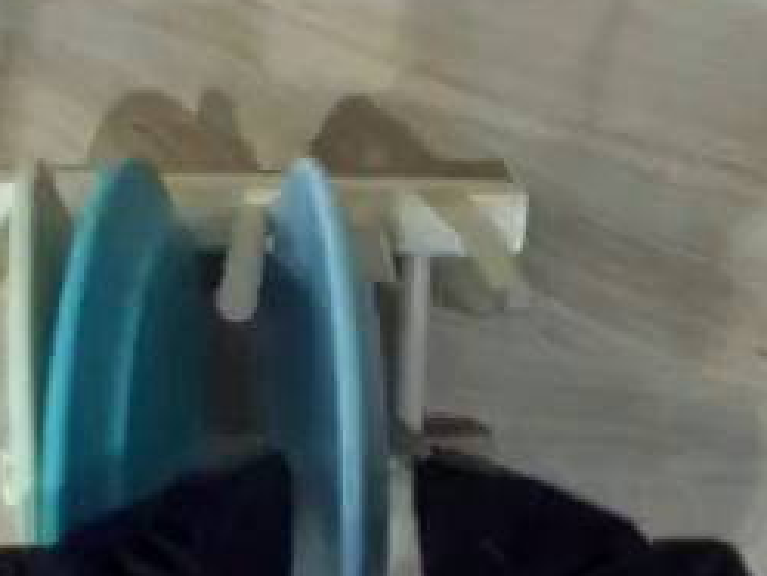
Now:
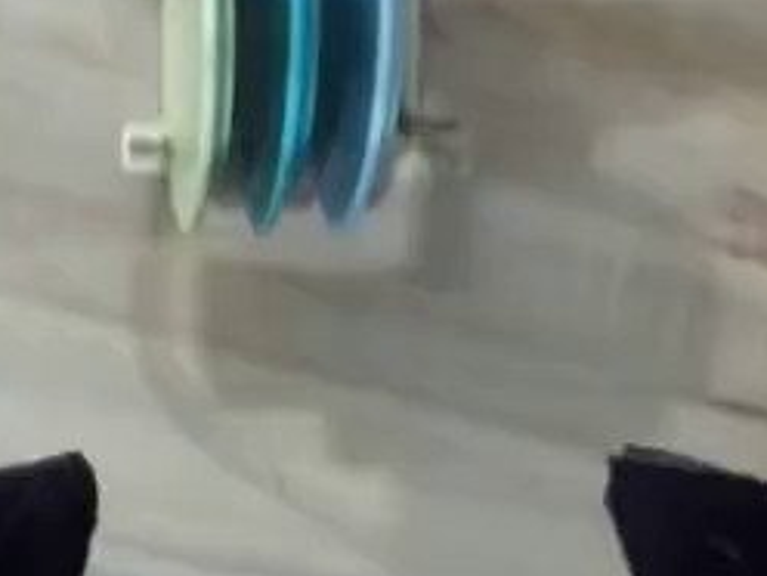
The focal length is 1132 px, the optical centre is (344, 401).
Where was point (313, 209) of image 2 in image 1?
hidden
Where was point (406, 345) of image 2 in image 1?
out of view
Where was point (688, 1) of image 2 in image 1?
out of view
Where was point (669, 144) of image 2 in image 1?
out of view
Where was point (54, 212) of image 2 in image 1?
out of view
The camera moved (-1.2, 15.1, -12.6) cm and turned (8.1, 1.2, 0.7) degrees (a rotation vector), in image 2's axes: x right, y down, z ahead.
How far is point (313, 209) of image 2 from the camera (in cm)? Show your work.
Same point in image 1: hidden, so can't triangulate
Estimated depth ≈ 42.6 cm
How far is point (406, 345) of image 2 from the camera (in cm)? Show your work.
Same point in image 1: out of view, so can't triangulate
Estimated depth ≈ 44.2 cm
